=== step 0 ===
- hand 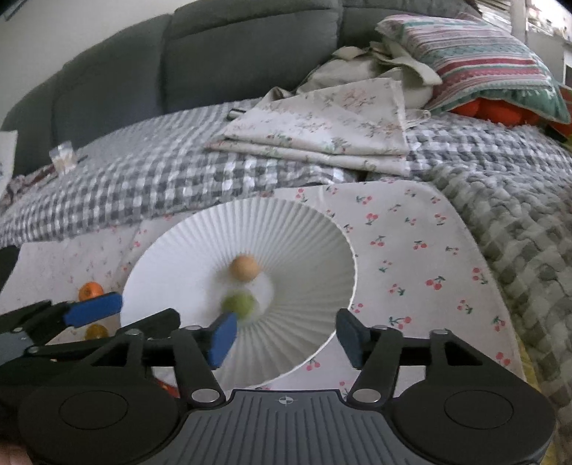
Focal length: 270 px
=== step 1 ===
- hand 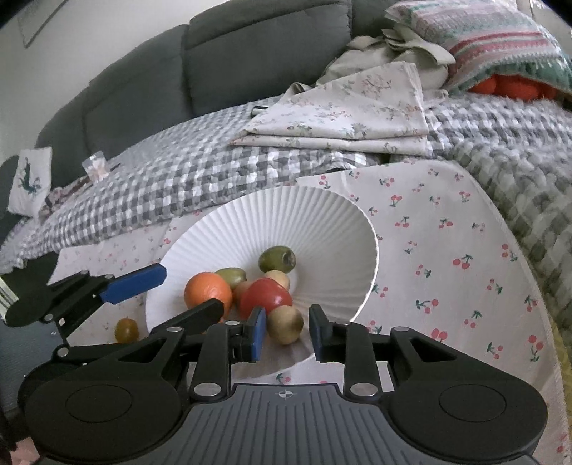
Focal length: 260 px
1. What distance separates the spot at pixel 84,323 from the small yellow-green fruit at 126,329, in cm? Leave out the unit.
14.1
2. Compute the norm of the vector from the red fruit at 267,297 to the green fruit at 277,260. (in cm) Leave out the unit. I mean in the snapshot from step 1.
5.6
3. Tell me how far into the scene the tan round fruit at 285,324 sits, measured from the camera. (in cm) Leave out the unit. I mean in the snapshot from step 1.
16.4
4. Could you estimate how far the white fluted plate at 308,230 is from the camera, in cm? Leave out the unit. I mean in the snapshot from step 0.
27.1
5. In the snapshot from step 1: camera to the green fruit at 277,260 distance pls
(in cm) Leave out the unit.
23.9
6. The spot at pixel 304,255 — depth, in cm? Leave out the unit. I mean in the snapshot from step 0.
25.9
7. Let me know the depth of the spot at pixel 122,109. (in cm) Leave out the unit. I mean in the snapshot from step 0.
79.5
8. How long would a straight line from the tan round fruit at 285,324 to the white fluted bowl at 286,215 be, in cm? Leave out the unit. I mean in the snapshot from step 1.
14.7
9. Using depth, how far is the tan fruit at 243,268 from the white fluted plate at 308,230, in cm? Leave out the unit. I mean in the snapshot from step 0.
7.3
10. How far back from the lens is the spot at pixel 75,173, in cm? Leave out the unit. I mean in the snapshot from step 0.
49.8
